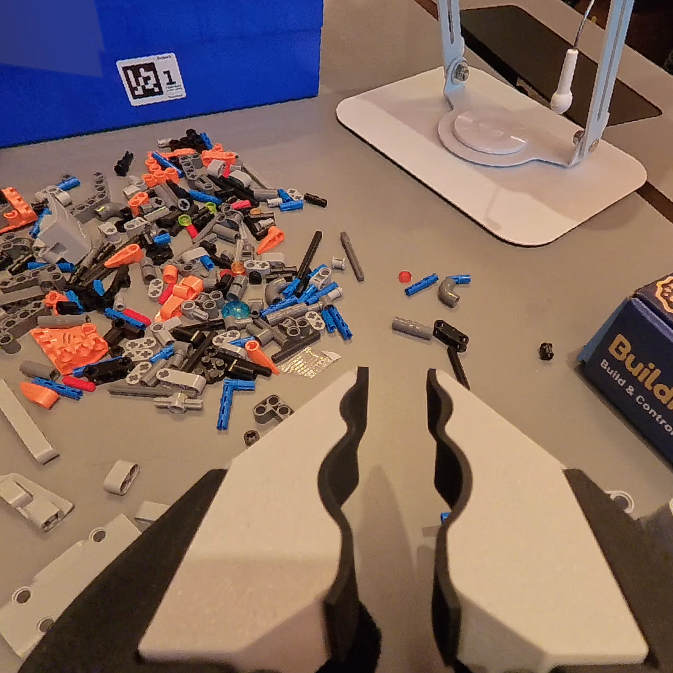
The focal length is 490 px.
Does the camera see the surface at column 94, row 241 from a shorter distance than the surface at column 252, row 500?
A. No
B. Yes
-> A
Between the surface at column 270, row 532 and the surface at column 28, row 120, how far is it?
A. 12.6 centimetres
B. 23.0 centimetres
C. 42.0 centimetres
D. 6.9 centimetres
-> C
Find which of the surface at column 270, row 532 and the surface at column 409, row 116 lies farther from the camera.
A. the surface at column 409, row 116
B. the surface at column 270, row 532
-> A
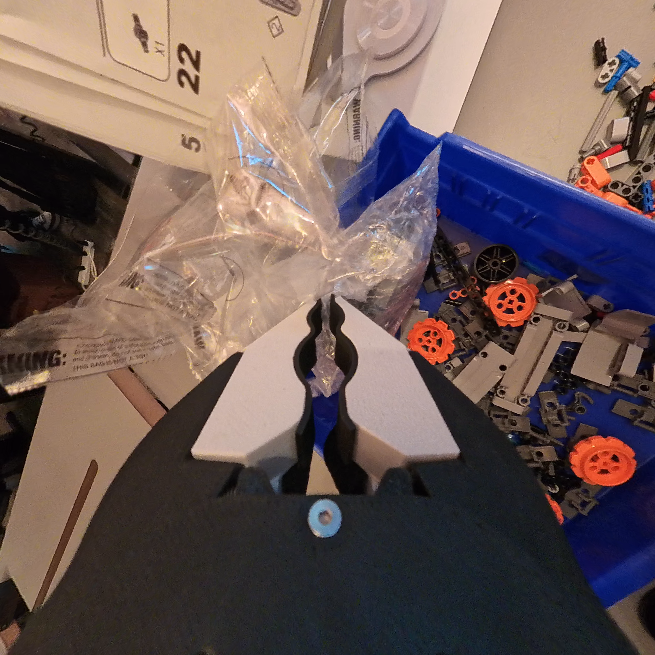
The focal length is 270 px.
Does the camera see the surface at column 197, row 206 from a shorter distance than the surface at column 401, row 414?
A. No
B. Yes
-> A
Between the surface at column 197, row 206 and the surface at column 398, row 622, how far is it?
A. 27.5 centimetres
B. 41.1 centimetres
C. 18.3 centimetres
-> C
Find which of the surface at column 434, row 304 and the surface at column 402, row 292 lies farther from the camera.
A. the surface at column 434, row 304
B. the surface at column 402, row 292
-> A
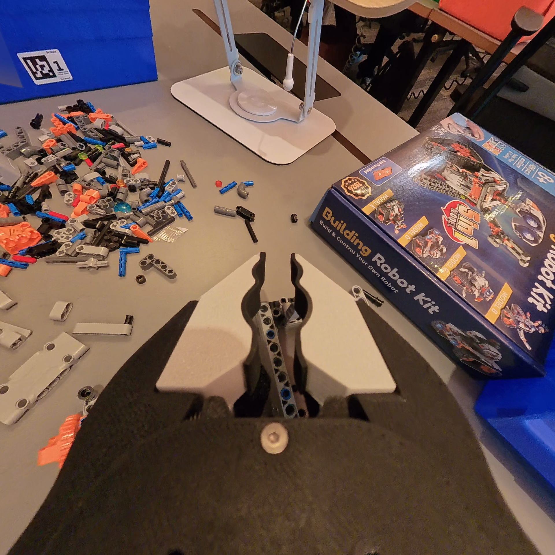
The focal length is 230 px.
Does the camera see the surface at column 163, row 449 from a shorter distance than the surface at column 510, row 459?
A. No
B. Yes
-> B
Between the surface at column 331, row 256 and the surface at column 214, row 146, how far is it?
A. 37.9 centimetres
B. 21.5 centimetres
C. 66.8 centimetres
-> B
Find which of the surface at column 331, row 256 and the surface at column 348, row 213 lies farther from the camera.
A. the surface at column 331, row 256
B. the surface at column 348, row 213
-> A
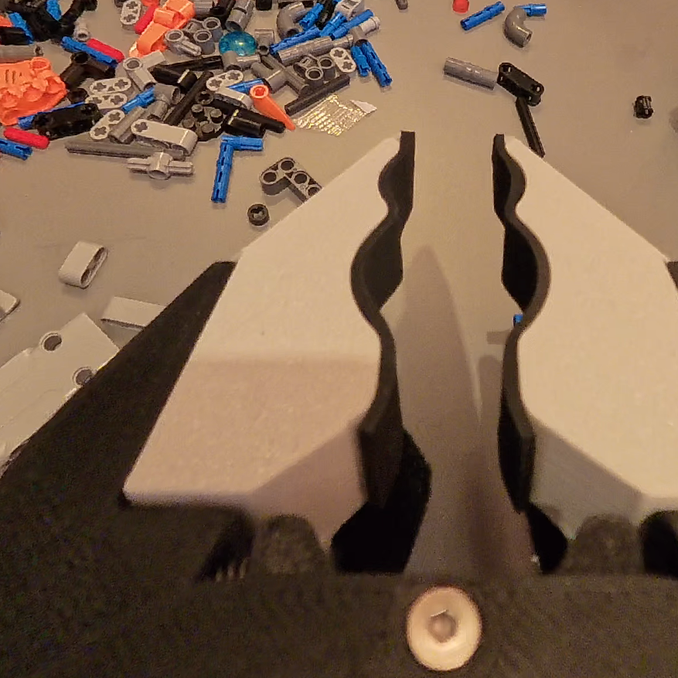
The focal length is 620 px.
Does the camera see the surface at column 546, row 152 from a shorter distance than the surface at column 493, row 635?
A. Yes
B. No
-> B
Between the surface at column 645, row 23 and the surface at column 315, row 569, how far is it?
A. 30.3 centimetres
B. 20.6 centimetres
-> A
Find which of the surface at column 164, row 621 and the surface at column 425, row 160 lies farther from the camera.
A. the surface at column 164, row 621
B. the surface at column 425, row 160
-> B
